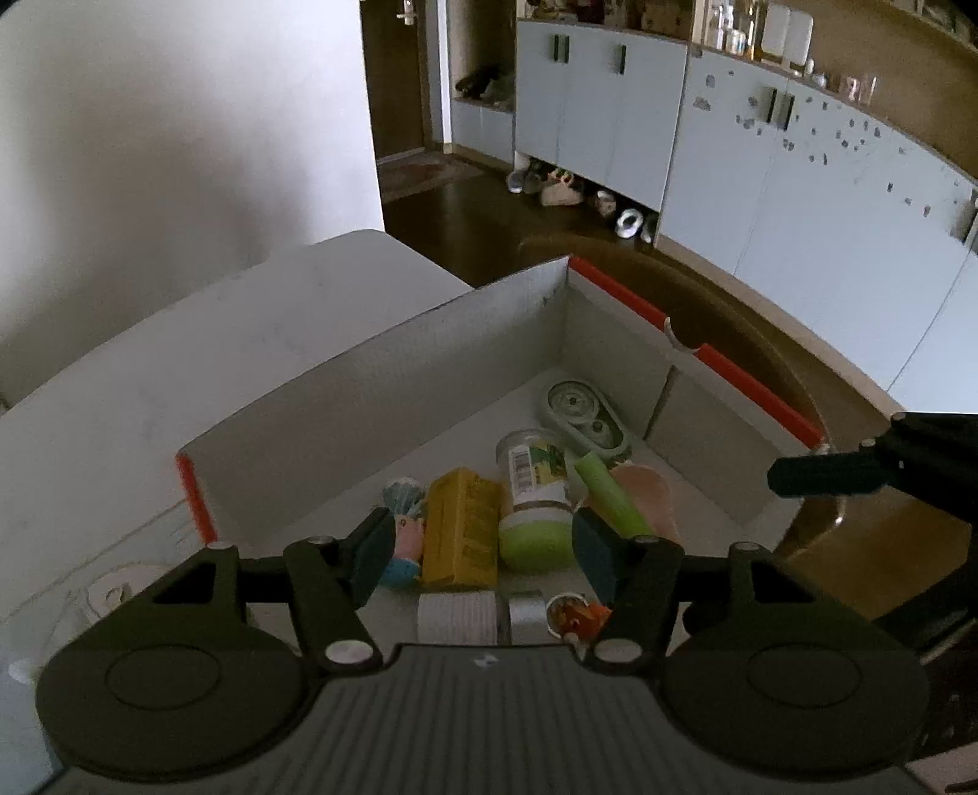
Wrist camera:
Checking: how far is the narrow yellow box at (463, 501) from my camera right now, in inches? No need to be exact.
10 in
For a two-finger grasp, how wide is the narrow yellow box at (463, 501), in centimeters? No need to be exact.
4 cm
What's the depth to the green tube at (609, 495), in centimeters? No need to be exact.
25 cm
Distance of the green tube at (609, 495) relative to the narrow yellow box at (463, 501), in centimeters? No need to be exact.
8 cm
